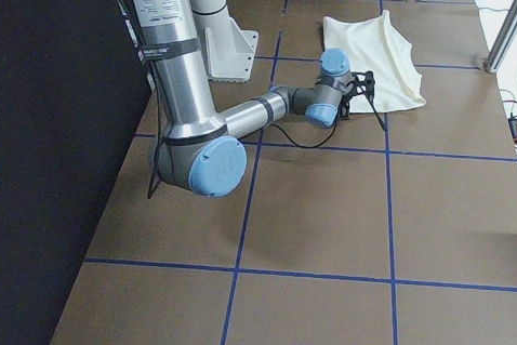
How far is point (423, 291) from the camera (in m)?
0.989
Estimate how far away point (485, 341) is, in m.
0.926
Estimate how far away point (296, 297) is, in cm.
97.9
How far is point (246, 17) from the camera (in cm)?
162.3
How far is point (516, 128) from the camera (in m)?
1.380
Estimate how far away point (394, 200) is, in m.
1.135
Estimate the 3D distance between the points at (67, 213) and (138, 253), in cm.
20.4
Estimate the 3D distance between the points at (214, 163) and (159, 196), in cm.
53.3
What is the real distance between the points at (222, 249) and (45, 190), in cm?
43.5
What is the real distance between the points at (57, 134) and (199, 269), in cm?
47.5
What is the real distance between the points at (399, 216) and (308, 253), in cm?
27.4
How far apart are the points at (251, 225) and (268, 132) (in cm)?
32.4
